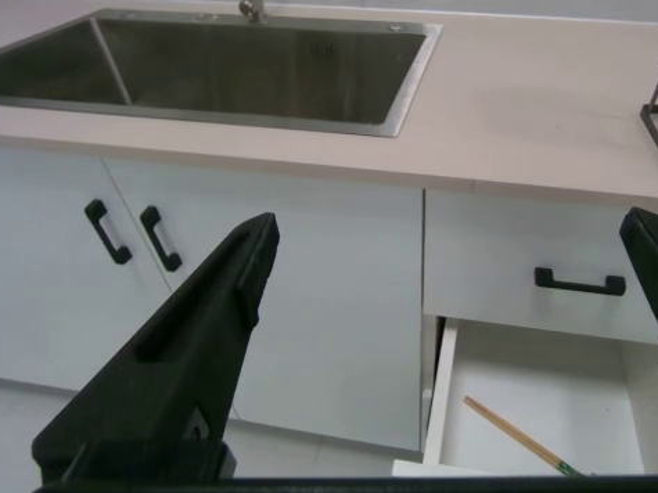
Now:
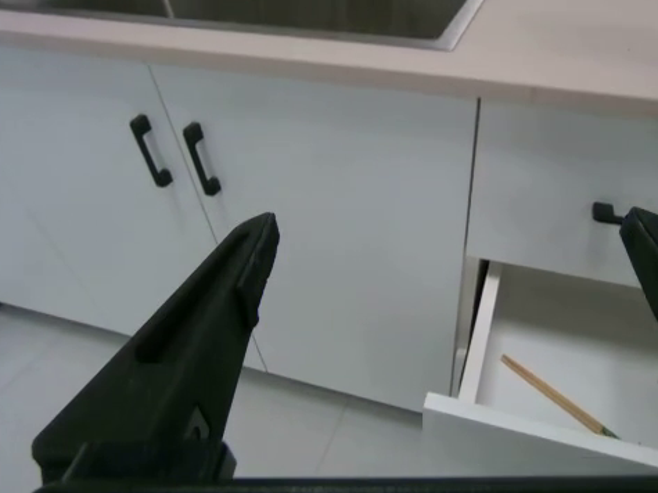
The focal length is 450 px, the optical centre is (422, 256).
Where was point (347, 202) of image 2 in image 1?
[307, 273]
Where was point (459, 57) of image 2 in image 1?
[403, 145]
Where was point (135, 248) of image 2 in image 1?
[96, 316]
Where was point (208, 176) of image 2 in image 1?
[168, 253]
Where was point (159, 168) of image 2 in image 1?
[117, 246]
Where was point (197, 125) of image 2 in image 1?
[153, 208]
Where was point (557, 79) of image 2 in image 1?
[493, 169]
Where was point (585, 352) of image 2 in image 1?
[541, 386]
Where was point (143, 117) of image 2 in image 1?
[98, 202]
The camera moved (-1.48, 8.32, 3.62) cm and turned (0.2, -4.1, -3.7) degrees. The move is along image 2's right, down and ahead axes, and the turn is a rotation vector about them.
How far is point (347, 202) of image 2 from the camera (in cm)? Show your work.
In image 1: (307, 273)
Lens distortion: small
With the camera's turn undone = (307, 273) rotated by (-0.2, 4.1, 3.7) degrees = (340, 268)
Shift in y = 268 - 202 = 66 px
Pixels from centre = 268 - 256 = 12 px
Depth = (focal length · move down - pixels from centre · move ahead) / shift = (450 · 8.32 - 12 · 3.62) / 66 = (3744 - 43.44) / 66 = 3700.56 / 66 = 56.1 cm
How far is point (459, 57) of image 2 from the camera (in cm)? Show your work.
In image 1: (403, 145)
Lens distortion: small
With the camera's turn undone = (403, 145) rotated by (-0.2, 4.1, 3.7) degrees = (442, 147)
Shift in y = 147 - 57 = 90 px
Pixels from centre = 147 - 256 = -109 px
Depth = (focal length · move down - pixels from centre · move ahead) / shift = (450 · 8.32 - (-109) · 3.62) / 90 = (3744 - (-394.58)) / 90 = 4138.58 / 90 = 46.0 cm
